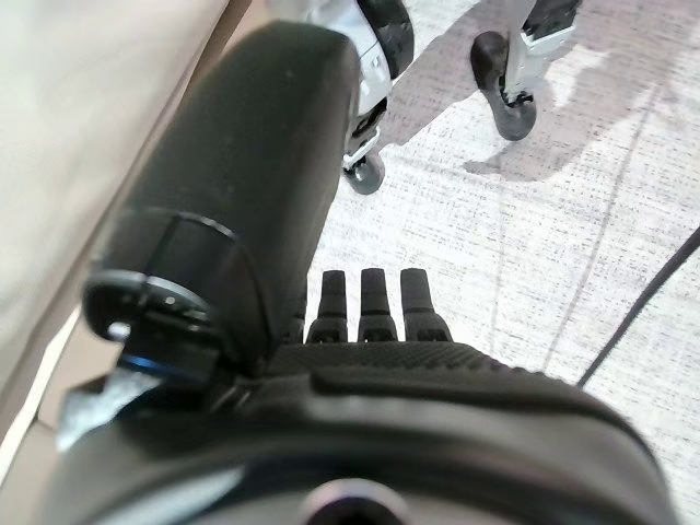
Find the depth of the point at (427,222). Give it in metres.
Approx. 0.675 metres
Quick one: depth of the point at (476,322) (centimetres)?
Approx. 66.5 centimetres
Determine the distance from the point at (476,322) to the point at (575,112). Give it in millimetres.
Approx. 443 millimetres
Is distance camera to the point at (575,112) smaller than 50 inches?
Yep
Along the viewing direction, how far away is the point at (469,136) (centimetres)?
Approx. 65.9 centimetres
